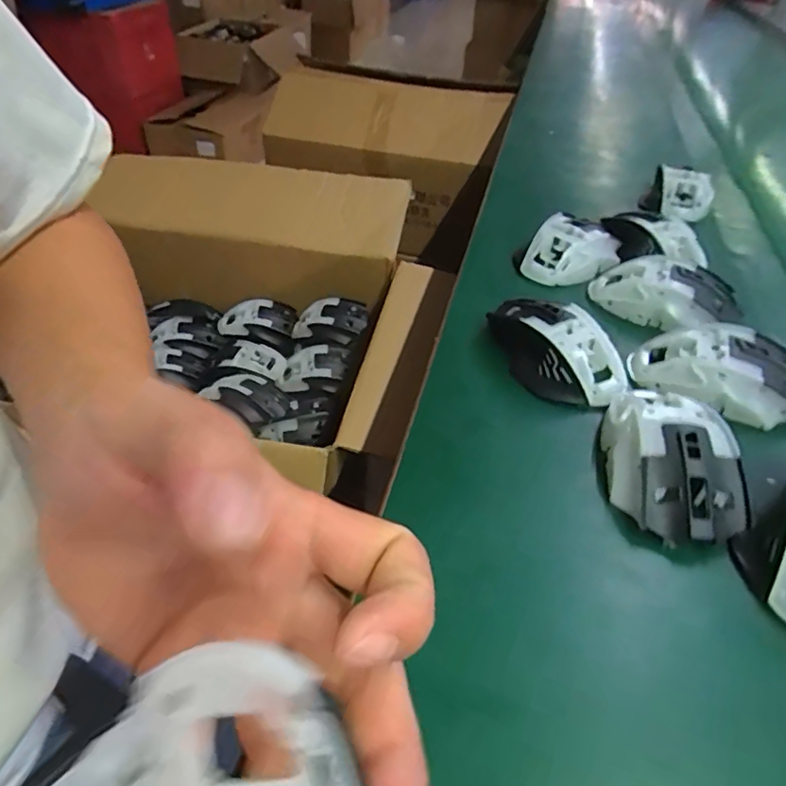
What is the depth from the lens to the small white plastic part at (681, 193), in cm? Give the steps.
Edge pixels: (643, 195), (708, 213)
Real span across the view ≈ 7.5 cm
Apparent span = sqrt((708 - 643)^2 + (213 - 195)^2) = 67 px
Focal length ≈ 540 px
Distance from the camera = focal length * real span / apparent span = 540 * 7.5 / 67 = 60.4 cm
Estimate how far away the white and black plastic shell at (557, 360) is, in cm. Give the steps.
Edge pixels: (486, 315), (628, 388)
Real span across the view ≈ 11.5 cm
Apparent span = sqrt((628 - 486)^2 + (388 - 315)^2) = 160 px
Distance from the camera = focal length * real span / apparent span = 540 * 11.5 / 160 = 38.8 cm
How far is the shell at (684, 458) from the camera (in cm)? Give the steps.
Edge pixels: (674, 393), (674, 547)
Real span across the view ≈ 9.1 cm
Apparent span = 547 - 393 = 154 px
Distance from the camera = focal length * real span / apparent span = 540 * 9.1 / 154 = 31.9 cm
